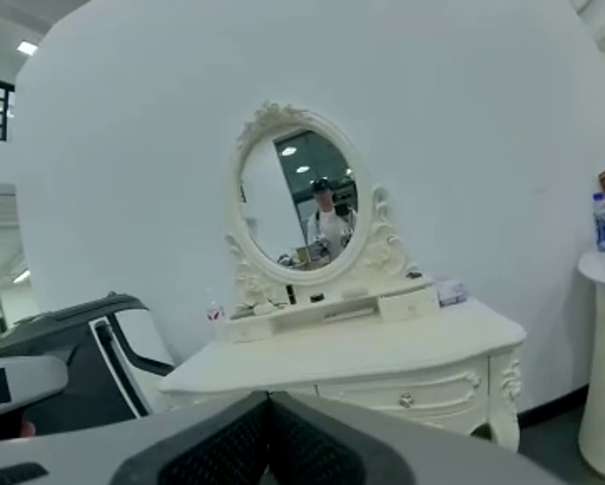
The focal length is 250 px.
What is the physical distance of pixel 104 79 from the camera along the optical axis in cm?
106.9

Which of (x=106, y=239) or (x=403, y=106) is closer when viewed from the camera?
(x=403, y=106)

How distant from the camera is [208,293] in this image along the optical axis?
0.981 metres

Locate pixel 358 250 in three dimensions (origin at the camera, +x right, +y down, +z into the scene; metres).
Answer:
(0.199, 0.025, 0.900)

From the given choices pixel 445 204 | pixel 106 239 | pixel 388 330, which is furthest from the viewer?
pixel 106 239

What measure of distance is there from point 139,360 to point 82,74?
1.742 meters

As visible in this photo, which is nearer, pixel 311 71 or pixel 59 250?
pixel 311 71

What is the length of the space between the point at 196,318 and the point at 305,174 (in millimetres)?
747

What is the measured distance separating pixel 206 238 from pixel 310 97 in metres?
0.683

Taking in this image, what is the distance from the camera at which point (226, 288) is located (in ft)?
3.180

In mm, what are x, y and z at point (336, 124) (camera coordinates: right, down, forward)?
(131, -432, 906)

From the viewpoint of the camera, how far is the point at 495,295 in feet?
2.670

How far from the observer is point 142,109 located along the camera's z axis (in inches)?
40.35

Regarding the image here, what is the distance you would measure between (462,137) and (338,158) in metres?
0.457

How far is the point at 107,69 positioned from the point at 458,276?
6.564 feet

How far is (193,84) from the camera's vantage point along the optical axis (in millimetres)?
985

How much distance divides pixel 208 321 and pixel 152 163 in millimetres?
764

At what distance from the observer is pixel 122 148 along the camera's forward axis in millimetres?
1044

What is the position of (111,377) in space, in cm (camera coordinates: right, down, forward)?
(-60.9, 42.7, 60.1)

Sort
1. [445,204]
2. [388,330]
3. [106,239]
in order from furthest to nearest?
1. [106,239]
2. [445,204]
3. [388,330]

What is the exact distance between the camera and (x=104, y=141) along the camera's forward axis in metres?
1.065

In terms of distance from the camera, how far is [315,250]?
961mm

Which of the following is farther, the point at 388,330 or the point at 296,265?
the point at 296,265
